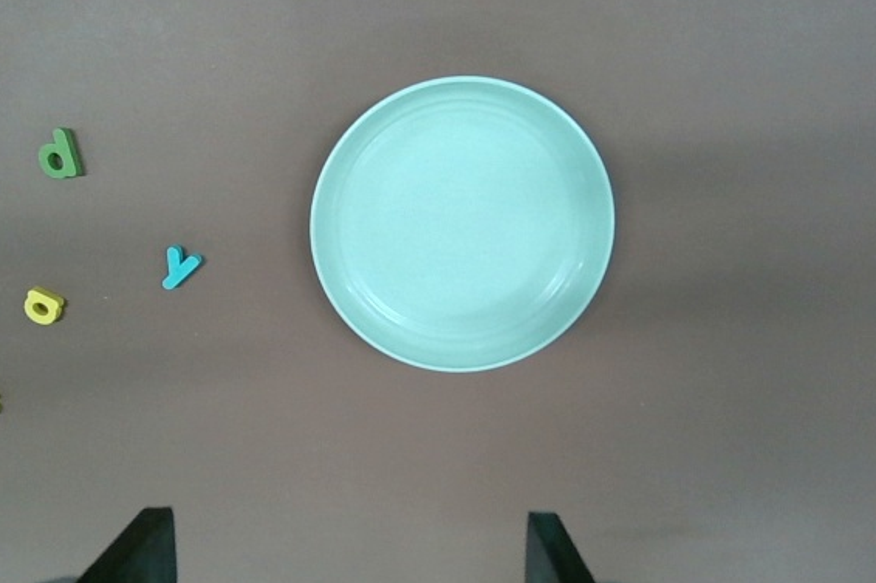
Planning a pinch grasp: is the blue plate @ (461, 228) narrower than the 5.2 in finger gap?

no

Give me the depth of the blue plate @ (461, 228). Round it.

0.41 m

